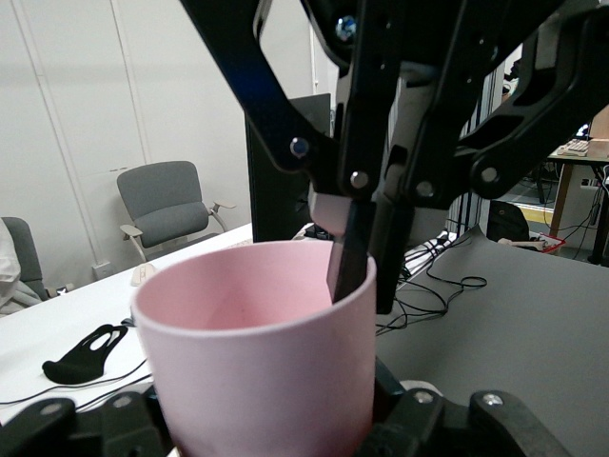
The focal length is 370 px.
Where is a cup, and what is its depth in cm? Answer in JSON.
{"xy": [263, 366], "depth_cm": 7.9}
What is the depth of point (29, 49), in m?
1.686
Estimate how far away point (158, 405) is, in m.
0.124
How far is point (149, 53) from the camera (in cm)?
204.9
